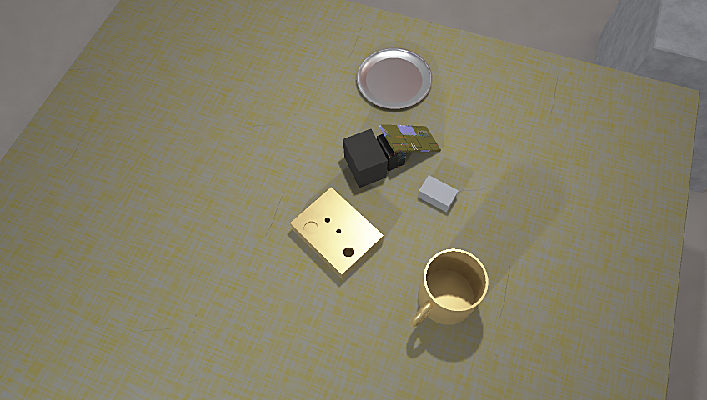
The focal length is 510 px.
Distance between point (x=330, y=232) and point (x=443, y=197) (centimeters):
18.9
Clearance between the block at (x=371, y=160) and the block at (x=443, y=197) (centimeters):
6.2
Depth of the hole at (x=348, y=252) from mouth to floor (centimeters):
2.3
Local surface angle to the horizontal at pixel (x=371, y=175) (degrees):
90
